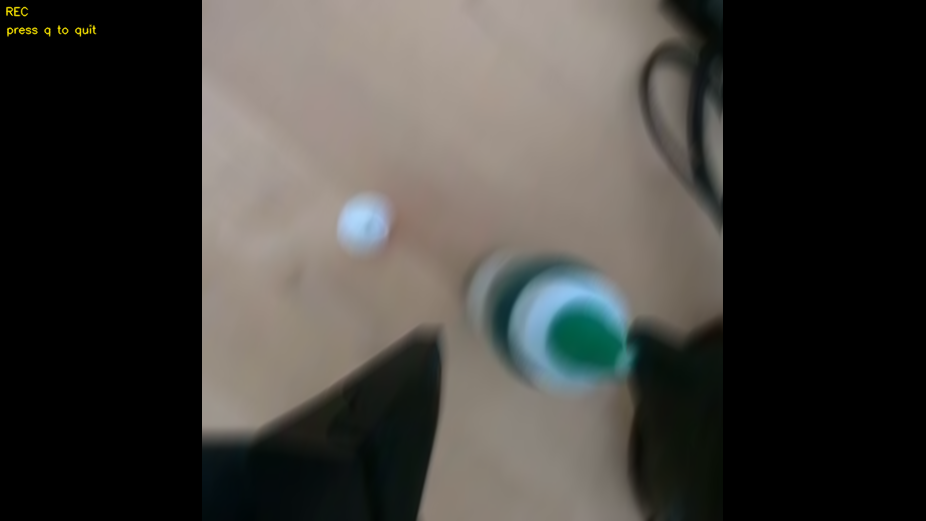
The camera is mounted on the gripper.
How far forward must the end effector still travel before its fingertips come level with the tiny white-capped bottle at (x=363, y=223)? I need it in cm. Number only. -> 5.0
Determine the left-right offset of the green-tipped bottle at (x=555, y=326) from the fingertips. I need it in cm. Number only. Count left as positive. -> -0.4
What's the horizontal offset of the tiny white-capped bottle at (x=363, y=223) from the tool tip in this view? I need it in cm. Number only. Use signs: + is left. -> +5.3
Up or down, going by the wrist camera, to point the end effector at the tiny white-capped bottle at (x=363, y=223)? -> up
